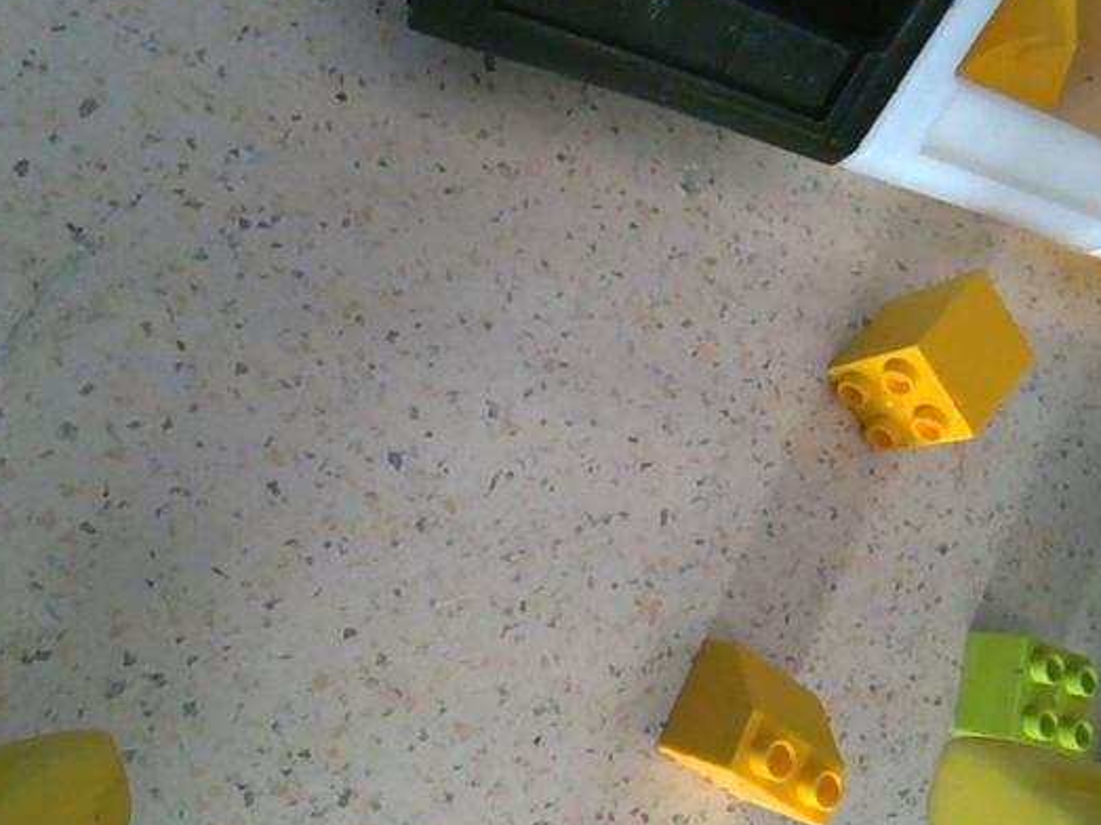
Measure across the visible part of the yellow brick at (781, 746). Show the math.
Physical size ≈ 4.3 cm
Edges: (683, 688), (844, 783)
Size in pixels = √((844 - 683)² + (783 - 688)²) = 187 px
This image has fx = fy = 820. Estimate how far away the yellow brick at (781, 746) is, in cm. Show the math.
Distance = focal length × physical size / size in pixels = 820 × 4.3 / 187 = 18.9 cm
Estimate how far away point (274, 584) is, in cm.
17.4
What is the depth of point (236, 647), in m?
0.170
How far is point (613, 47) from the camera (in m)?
0.182
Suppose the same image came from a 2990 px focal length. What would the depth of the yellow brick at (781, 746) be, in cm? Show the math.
Distance = focal length × physical size / size in pixels = 2990 × 4.3 / 187 = 68.8 cm
